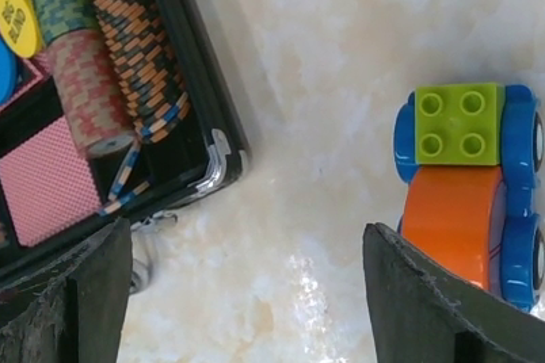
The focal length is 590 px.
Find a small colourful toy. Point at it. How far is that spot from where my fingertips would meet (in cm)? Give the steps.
Where the fingertips would meet: pixel (246, 234), depth ≈ 14.9 cm
Small colourful toy: pixel (467, 127), depth ≈ 22.9 cm
Forward = object depth − fingertip depth = 22.9 − 14.9 = 8.0 cm
Right of the fingertips ≈ 8.4 cm
Down from the fingertips ≈ -3.0 cm
Total distance = √(forward² + right² + down²) = √(8.0² + 8.4² + (-3.0)²) = 12.0 cm
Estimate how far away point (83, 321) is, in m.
0.105
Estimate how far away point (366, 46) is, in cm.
29.0
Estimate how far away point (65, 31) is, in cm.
34.1
